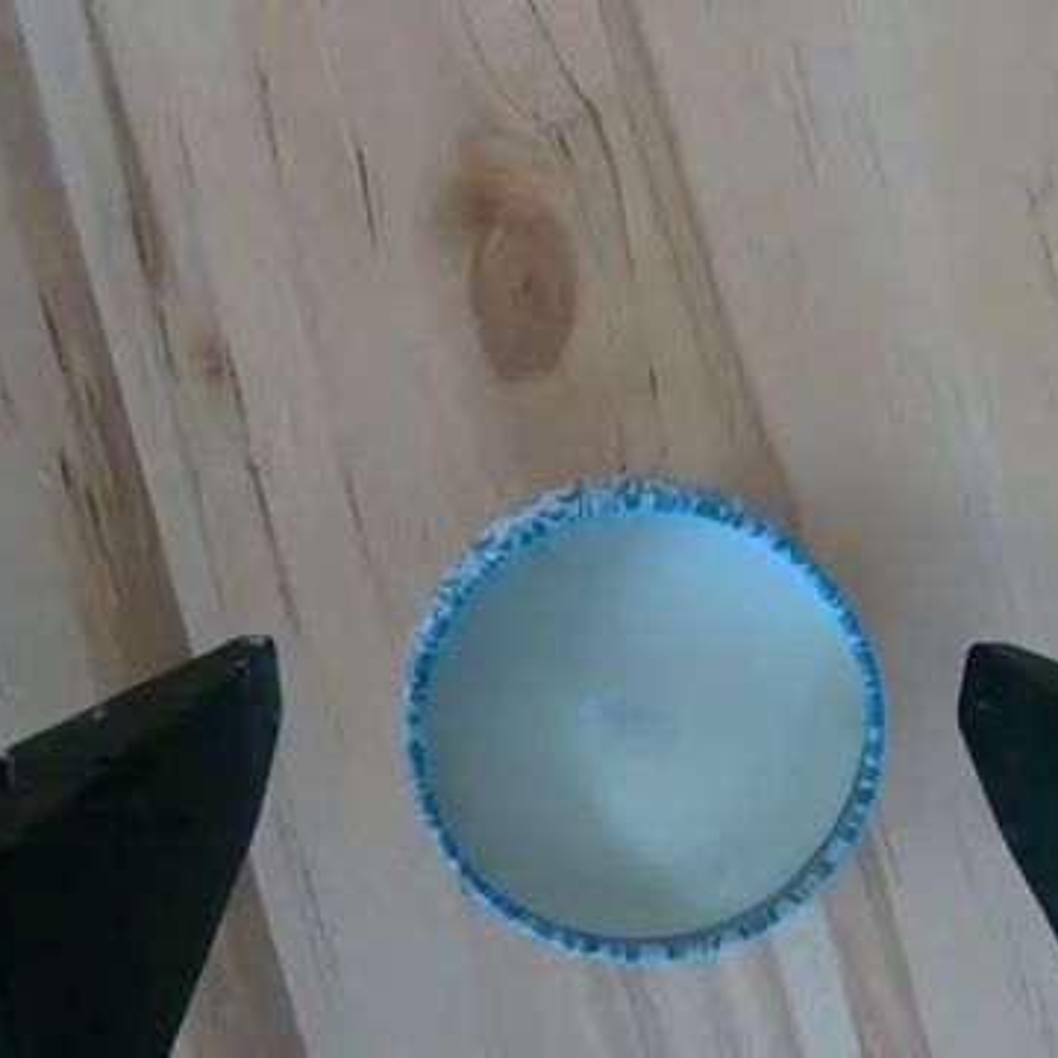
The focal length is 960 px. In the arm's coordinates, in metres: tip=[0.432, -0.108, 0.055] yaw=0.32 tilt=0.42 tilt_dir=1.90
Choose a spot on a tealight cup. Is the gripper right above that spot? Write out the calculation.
Tealight cup: pixel (642, 715)
Where the gripper would land: (616, 692)
Gap right in the image ≈ 0.003 m
Gap up in the image ≈ -0.003 m
Image right, in the arm's axes = (cos(yaw), sin(yaw)) = (cos(0.32), sin(0.32)) = (0.949, 0.315)
Image up, in the arm's axes = (-sin(yaw), cos(yaw)) = (-0.315, 0.949)
Move = gap right · image right + gap up · image up = 0.003 · (0.949, 0.315) + (-0.003) · (-0.315, 0.949) = (0.004, -0.002) m
New position = tip + move = (0.432, -0.108) + (0.004, -0.002) = (0.436, -0.110) m
Length of the move = √(0.004² + (-0.002)²) = 0.004 m
Lined up (within 0.02 m)? 0.004 < 0.02, so yes
